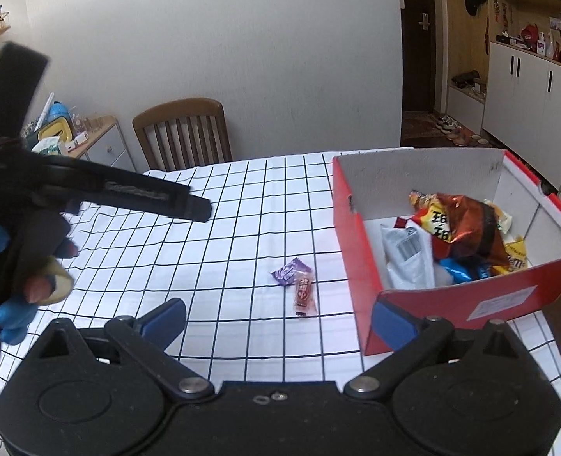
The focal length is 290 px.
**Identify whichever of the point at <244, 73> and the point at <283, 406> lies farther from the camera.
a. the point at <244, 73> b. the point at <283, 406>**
a. the point at <244, 73>

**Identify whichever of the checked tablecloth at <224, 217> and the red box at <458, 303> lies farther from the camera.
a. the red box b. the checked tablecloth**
b. the checked tablecloth

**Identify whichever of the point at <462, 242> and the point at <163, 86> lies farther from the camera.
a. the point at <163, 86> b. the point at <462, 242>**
a. the point at <163, 86>

